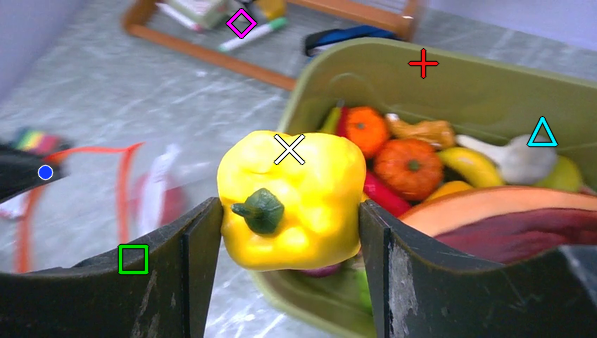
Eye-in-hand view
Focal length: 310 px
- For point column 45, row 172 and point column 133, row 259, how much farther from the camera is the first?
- Approximately 0.176 meters.
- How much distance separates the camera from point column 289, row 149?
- Approximately 0.136 meters.
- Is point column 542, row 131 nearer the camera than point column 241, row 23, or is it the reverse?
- Point column 542, row 131.
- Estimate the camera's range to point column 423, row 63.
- Approximately 0.316 meters.
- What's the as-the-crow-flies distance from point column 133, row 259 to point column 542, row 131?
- Approximately 0.416 meters.
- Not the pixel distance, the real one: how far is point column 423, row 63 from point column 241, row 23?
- Approximately 0.365 meters.
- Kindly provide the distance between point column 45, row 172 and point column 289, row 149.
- Approximately 0.238 meters.
